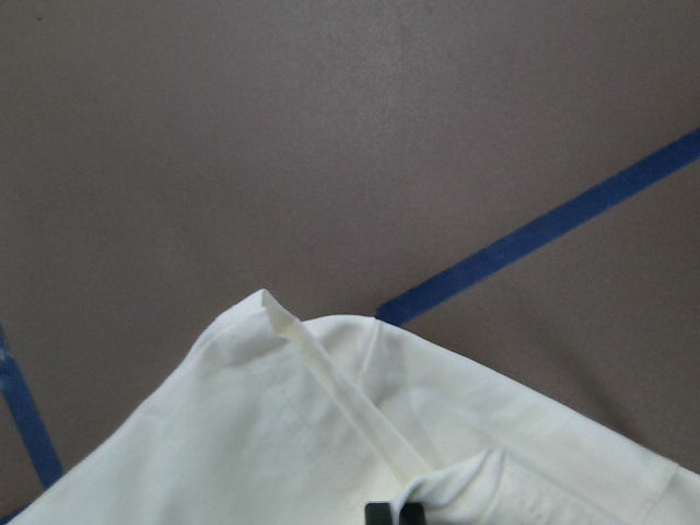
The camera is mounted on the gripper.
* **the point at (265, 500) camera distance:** 17.5 cm
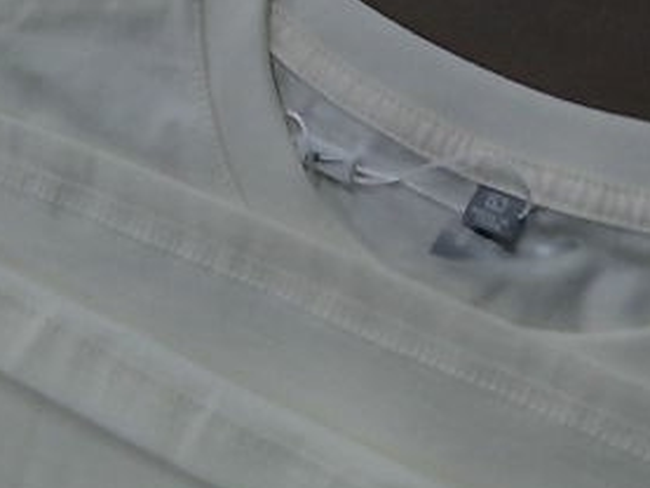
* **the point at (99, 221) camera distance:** 32.0 cm
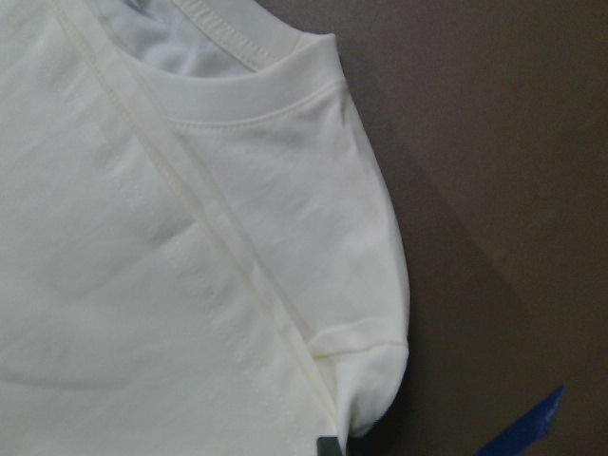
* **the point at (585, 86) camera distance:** 18.9 cm
